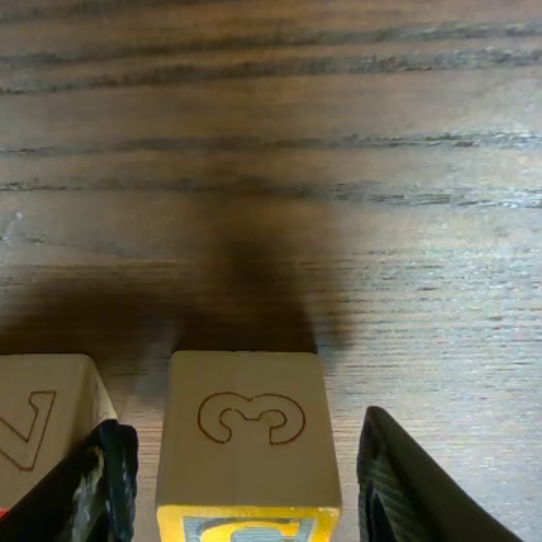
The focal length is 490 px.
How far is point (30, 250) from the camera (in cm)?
7.9
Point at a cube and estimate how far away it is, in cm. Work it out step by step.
Pixel: (247, 488)
Edges: (161, 446), (333, 446)
Size in the image = 333 - 161 = 172 px
Actual size ≈ 2.9 cm
Depth = focal length × actual size / size in the image = 490 × 2.9 / 172 = 8.3 cm
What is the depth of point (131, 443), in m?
0.083
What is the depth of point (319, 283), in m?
0.083
